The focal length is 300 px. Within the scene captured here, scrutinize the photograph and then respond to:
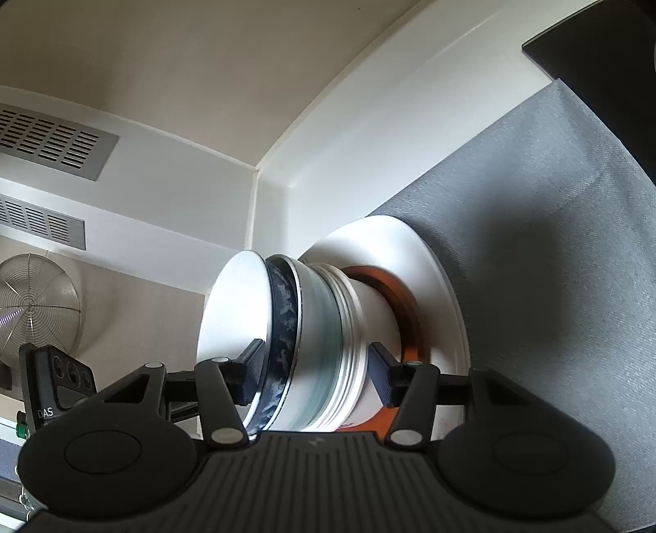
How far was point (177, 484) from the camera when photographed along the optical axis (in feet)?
0.13

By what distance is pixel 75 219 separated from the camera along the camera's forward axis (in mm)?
277

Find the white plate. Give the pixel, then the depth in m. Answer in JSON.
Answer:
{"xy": [438, 286], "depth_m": 0.162}

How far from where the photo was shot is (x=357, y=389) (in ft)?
0.47

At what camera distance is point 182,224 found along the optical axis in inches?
13.12

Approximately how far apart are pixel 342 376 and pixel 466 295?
9.4cm

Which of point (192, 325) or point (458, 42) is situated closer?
point (458, 42)

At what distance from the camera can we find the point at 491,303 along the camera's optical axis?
15.9 cm

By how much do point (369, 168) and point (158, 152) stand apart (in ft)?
0.87

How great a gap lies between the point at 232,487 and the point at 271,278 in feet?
0.36

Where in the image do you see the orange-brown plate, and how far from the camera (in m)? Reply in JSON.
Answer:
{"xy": [409, 311], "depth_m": 0.176}

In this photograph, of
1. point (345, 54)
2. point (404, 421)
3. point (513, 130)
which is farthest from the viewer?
point (345, 54)

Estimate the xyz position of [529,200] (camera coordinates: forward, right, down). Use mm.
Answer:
(149, 129, -43)

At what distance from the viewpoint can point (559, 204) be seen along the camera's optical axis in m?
0.13

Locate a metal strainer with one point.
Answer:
[33,308]

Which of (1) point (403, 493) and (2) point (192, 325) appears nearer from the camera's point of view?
(1) point (403, 493)

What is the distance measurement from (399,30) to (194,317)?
467 millimetres

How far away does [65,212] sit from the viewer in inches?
10.46

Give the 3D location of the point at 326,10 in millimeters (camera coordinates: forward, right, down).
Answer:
(219, 11, -258)

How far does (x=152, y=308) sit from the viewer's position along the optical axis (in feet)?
1.34
